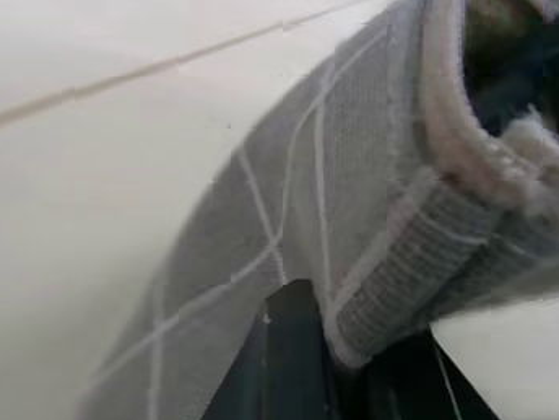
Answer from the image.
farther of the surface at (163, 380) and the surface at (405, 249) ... the surface at (163, 380)
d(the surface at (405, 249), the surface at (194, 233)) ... 8.6cm
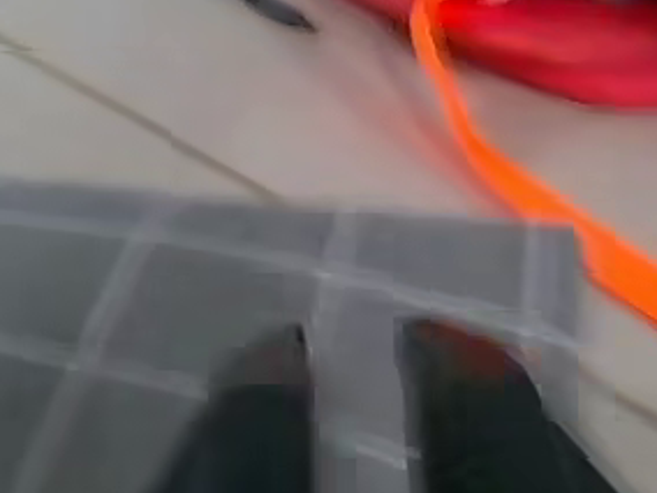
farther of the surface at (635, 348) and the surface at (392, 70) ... the surface at (392, 70)
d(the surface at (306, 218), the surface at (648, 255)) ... 11.1cm
